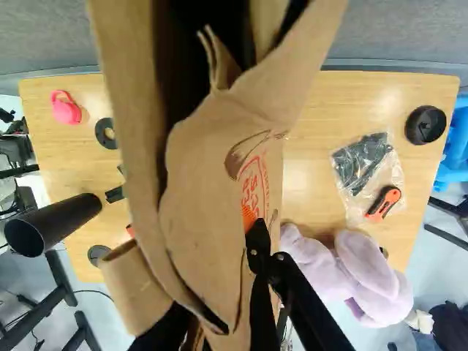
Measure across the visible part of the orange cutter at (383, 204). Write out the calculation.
True span ≈ 9.7 cm
Opposite edges: (374, 218), (395, 187)
Span in the image = sqrt((395 - 374)^2 + (218 - 187)^2) = 37 px
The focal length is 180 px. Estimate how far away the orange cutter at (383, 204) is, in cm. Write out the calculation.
Distance from the camera = focal length * true span / span in the image = 180 * 9.7 / 37 = 47.2 cm
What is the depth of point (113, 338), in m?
1.654
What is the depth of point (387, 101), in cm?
39.5
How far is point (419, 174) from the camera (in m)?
0.443
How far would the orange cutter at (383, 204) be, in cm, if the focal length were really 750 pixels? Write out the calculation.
Distance from the camera = focal length * true span / span in the image = 750 * 9.7 / 37 = 196.6 cm
